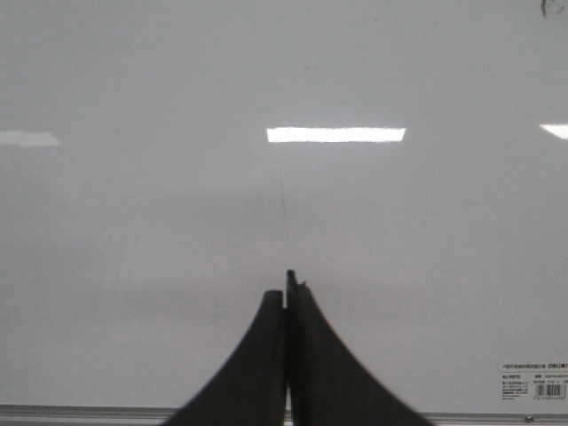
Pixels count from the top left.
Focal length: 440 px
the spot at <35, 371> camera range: 329 mm
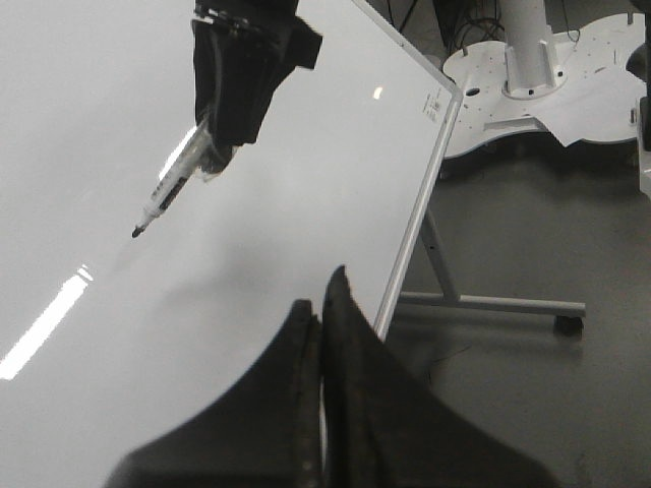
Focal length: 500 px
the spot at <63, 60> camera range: 450 mm
